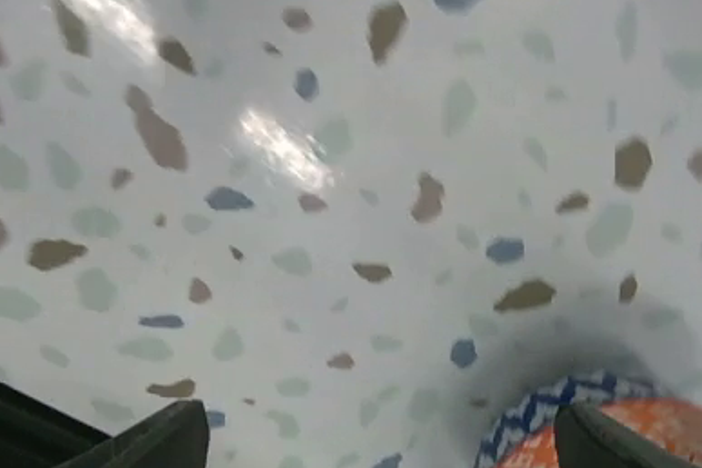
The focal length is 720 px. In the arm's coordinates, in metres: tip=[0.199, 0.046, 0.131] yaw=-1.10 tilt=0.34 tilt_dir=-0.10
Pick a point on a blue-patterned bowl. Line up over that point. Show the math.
Blue-patterned bowl: at (597, 387)
Spot straight below the gripper: (313, 176)
Error right in the image ~ 0.101 m
Error up in the image ~ -0.079 m
Image right, in the arm's axes = (cos(yaw), sin(yaw)) = (cos(-1.10), sin(-1.10)) = (0.454, -0.891)
Image up, in the arm's axes = (-sin(yaw), cos(yaw)) = (0.891, 0.454)
Move = error right * image right + error up * image up = 0.101 * (0.454, -0.891) + (-0.079) * (0.891, 0.454) = (-0.025, -0.126) m
Goal = tip + move = (0.199, 0.046) + (-0.025, -0.126) = (0.174, -0.080) m
Distance to move = sqrt((-0.025)**2 + (-0.126)**2) = 0.128 m
Lined up before the move (within 0.02 m)? 0.128 >= 0.02, so no
